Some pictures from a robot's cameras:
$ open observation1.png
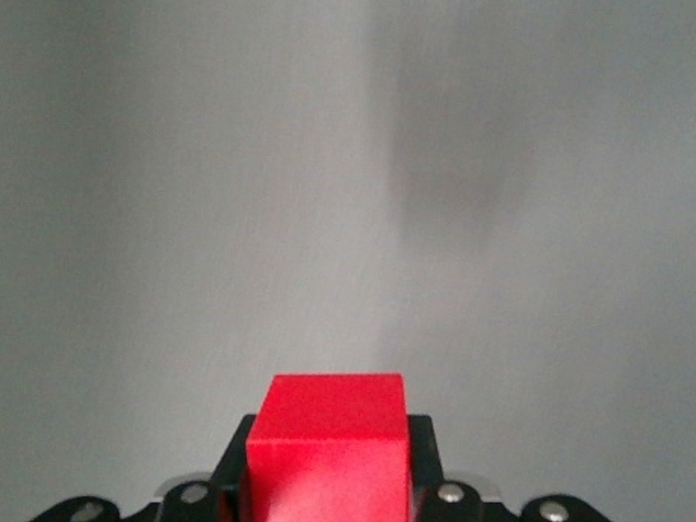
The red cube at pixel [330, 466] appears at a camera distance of 0.13 m.
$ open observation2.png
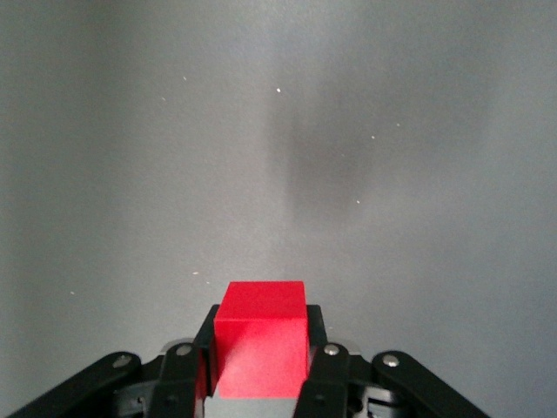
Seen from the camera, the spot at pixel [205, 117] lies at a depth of 0.23 m.
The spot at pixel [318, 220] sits 0.24 m from the camera.
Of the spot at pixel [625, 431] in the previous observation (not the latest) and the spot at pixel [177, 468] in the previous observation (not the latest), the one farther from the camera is the spot at pixel [177, 468] in the previous observation (not the latest).
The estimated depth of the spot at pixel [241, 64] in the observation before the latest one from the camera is 0.23 m.
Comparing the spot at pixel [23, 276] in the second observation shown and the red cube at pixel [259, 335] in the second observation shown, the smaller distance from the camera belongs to the red cube at pixel [259, 335] in the second observation shown.
